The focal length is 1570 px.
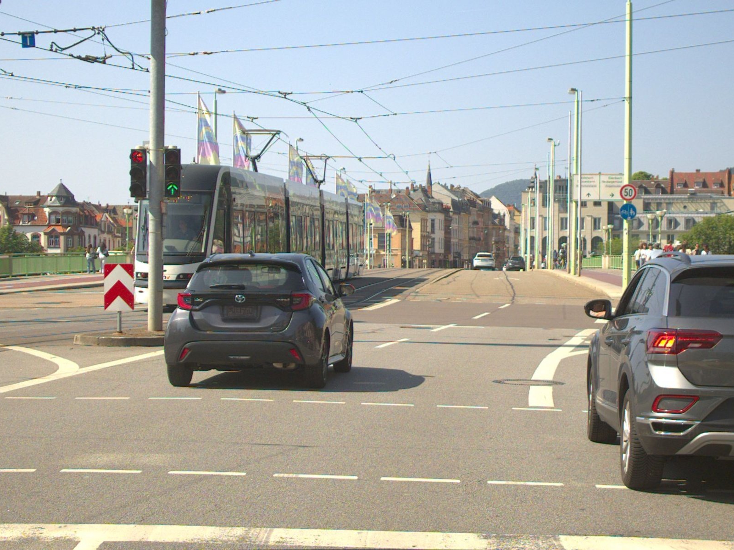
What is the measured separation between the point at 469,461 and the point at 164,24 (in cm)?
1617

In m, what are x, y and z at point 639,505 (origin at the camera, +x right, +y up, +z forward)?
(1.67, -1.40, 9.64)

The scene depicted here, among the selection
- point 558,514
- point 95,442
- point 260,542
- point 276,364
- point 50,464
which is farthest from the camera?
point 276,364

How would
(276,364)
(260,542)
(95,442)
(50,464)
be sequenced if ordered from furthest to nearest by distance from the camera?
(276,364) → (95,442) → (50,464) → (260,542)

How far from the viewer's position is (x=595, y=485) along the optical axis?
1052cm

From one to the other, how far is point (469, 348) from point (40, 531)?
17.6 m

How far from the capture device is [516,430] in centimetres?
1370

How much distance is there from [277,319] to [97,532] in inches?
316

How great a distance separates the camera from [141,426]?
13.3 m

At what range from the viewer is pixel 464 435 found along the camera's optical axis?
43.3 feet

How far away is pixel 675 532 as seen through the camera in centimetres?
881

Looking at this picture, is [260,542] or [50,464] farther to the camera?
[50,464]

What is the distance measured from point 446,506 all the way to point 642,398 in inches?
65.4

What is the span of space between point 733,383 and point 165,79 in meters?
18.1

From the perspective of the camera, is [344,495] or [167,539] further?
[344,495]

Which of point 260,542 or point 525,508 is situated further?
point 525,508

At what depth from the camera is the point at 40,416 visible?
14108 mm

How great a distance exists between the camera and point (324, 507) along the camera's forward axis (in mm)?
9334

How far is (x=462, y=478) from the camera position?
10.7 m

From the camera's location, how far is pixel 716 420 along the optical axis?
9.37m

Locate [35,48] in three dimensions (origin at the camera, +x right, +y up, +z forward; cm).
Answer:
(-622, 423, 2944)

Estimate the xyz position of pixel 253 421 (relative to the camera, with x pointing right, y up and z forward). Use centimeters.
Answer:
(-99, -127, 1373)

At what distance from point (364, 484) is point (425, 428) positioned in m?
3.37
